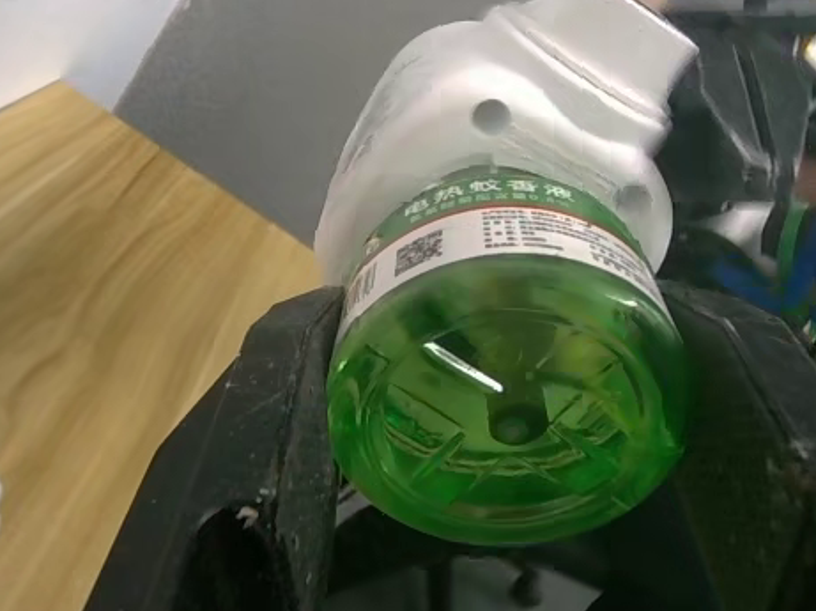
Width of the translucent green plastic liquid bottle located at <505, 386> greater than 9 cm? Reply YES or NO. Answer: NO
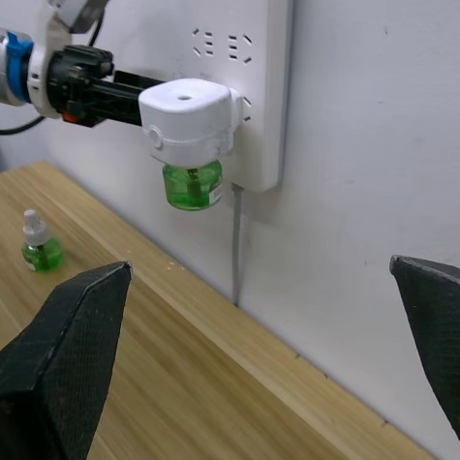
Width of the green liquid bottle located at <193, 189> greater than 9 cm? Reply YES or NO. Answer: NO
